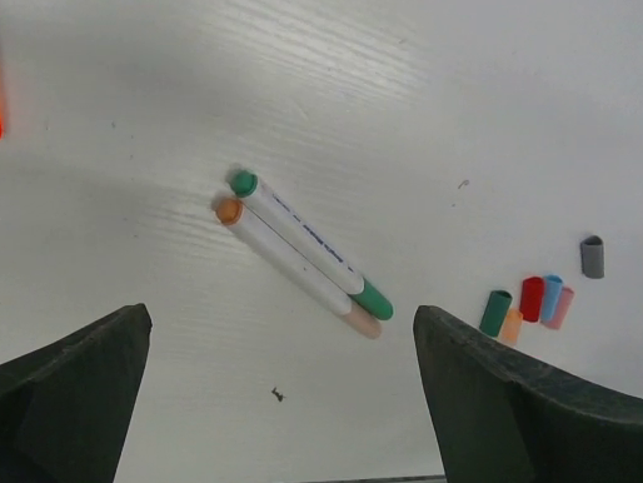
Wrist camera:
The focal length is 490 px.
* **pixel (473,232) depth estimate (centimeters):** 29.4
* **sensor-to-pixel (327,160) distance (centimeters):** 23.6
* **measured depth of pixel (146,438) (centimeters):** 25.5
